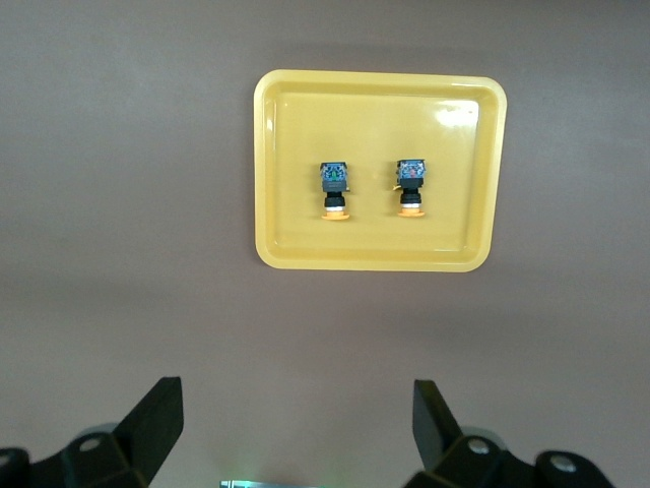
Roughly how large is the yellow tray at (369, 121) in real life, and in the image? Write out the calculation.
Actual size ≈ 33.3 cm
Edge pixels: (255, 168), (498, 176)
Size in pixels = sqrt((498 - 255)^2 + (176 - 168)^2) = 243 px
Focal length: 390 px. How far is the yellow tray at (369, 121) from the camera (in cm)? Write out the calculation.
Distance = focal length * actual size / size in pixels = 390 * 33.3 / 243 = 53.4 cm
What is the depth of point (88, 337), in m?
0.600
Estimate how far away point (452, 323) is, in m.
0.609
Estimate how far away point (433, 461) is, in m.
0.119
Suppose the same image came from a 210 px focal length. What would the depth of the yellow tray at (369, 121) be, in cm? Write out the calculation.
Distance = focal length * actual size / size in pixels = 210 * 33.3 / 243 = 28.8 cm
